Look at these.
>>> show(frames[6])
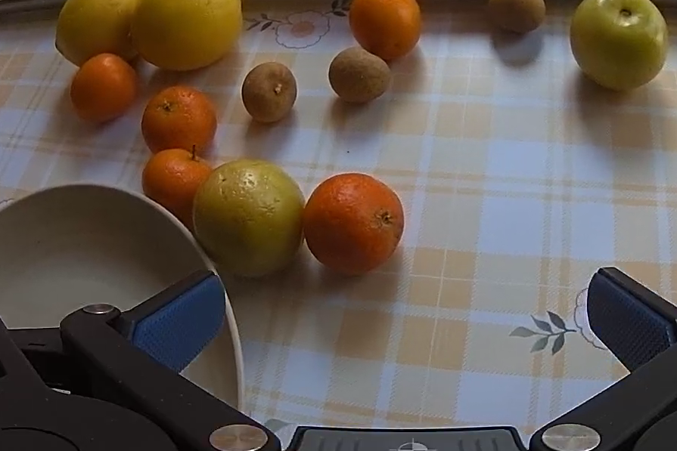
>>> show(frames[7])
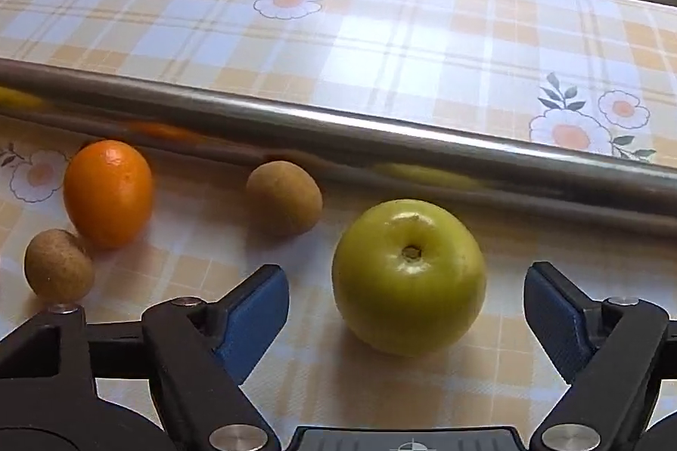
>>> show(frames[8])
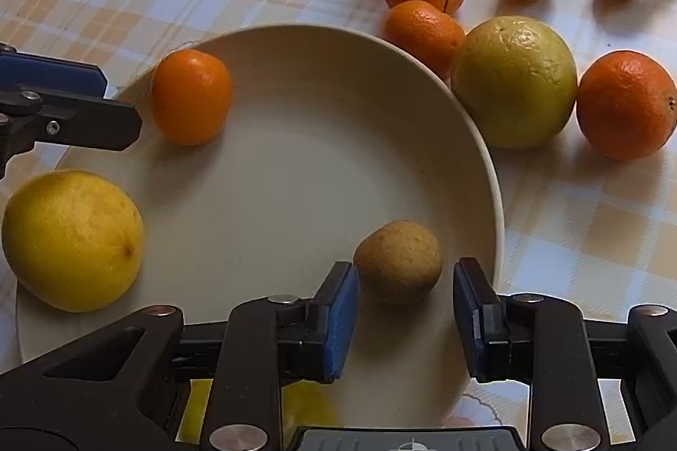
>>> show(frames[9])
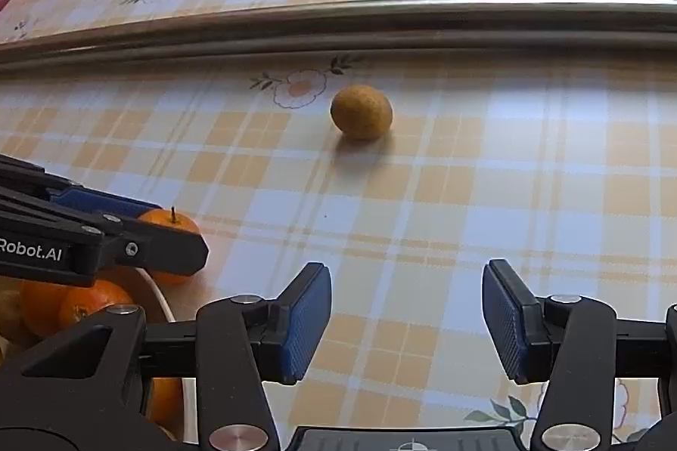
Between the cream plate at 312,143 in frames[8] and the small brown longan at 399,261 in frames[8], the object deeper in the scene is the cream plate.
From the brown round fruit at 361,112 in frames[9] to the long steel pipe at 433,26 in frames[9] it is 6 cm.
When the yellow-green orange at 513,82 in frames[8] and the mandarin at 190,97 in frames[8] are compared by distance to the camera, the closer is the yellow-green orange.
